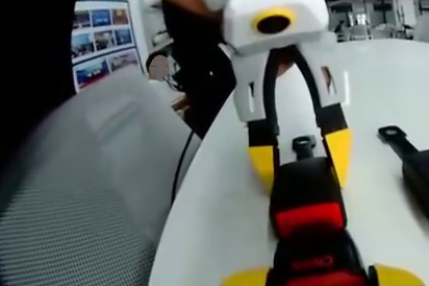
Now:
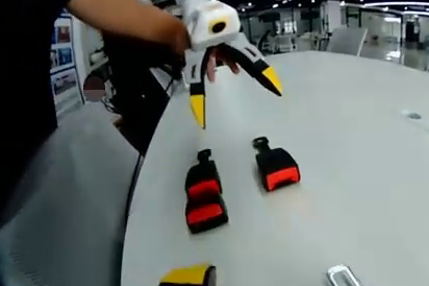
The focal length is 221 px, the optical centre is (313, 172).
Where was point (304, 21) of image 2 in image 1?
[377, 13]
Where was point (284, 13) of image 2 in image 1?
[356, 4]
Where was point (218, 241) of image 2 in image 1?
out of view
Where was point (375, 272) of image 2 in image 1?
out of view
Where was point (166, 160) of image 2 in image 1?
[234, 147]
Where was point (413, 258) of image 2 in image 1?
out of view
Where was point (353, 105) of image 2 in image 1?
out of view
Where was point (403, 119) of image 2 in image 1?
out of view
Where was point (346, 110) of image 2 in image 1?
out of view
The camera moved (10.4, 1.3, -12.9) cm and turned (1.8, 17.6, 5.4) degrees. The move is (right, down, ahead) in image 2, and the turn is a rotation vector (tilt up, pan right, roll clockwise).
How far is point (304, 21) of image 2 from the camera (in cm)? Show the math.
Match in image 1: (377, 13)
Lens distortion: too large to triangulate
Estimated depth ≈ 514.1 cm
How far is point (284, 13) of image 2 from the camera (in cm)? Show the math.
Match in image 1: (356, 4)
Lens distortion: too large to triangulate
Estimated depth ≈ 501.8 cm
